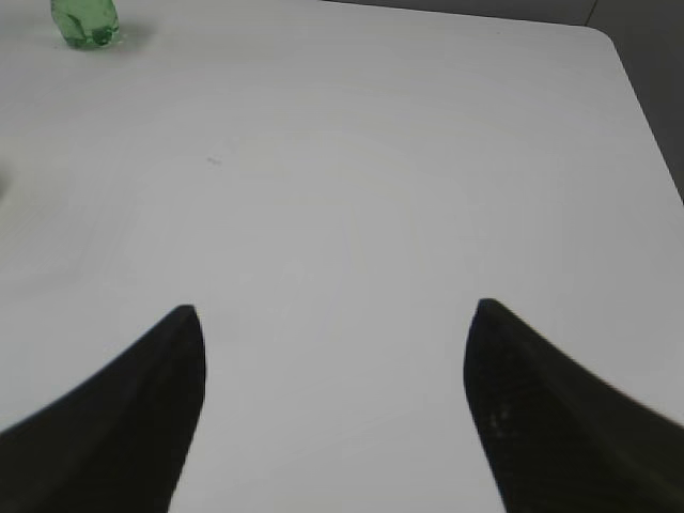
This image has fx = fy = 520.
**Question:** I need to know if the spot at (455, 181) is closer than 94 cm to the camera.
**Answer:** yes

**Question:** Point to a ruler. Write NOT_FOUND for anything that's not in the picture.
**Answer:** NOT_FOUND

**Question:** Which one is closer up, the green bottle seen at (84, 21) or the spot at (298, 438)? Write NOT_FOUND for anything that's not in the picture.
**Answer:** the spot at (298, 438)

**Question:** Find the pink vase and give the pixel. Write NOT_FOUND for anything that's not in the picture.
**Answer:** NOT_FOUND

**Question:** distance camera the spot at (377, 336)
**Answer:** 34.6 cm

